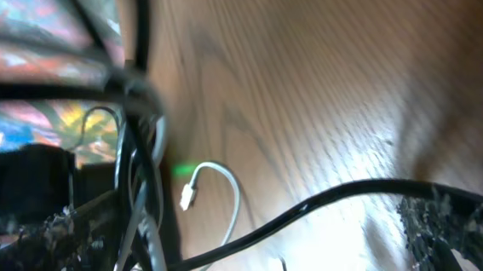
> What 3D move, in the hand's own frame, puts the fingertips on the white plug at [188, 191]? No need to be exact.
Left by 7 centimeters, down by 12 centimeters and forward by 16 centimeters
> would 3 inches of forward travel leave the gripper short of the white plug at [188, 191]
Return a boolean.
True
